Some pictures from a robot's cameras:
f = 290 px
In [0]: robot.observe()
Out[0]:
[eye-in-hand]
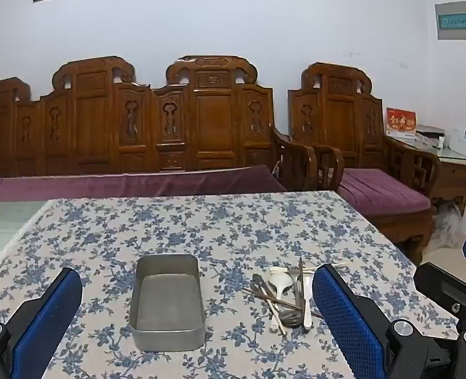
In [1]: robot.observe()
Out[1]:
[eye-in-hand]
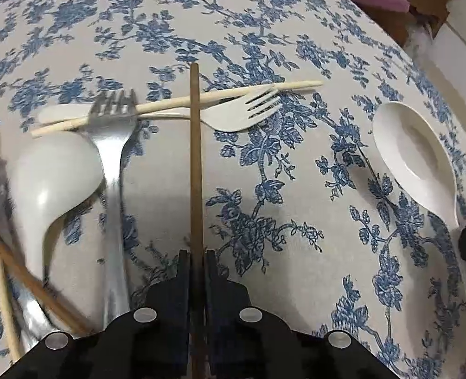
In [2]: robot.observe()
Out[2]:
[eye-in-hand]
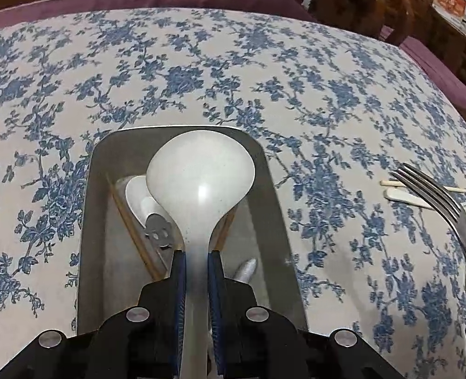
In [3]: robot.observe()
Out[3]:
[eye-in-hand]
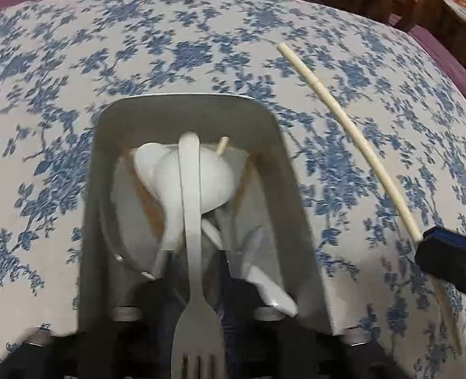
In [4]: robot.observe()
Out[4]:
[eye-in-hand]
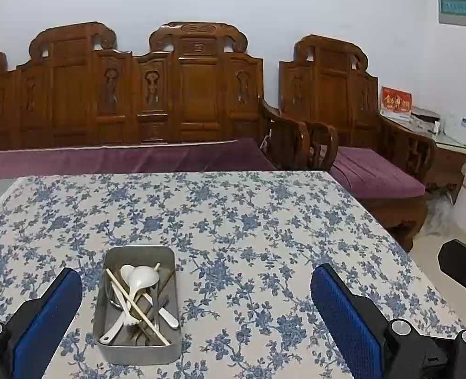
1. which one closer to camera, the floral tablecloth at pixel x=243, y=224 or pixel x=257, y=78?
The floral tablecloth at pixel x=243, y=224 sits closer.
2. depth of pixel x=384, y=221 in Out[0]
Its depth is about 1.20 m.
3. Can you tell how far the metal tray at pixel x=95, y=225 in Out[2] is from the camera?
About 0.17 m from the camera.
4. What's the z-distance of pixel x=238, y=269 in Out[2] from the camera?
Somewhere near 0.21 m.
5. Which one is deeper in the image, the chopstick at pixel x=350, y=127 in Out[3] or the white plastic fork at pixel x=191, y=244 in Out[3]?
the white plastic fork
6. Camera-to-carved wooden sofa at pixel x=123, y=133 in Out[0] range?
1.51 m, roughly.
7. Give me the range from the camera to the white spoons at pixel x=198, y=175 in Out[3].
It's about 0.17 m away.
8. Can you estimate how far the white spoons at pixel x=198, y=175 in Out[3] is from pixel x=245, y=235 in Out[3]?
Around 0.06 m, point to point.
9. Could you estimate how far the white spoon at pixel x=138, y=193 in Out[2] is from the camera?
I'd estimate 0.20 m.
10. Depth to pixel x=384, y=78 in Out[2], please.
0.46 m or so.
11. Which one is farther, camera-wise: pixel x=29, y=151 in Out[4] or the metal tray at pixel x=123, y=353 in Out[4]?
I think pixel x=29, y=151 in Out[4].
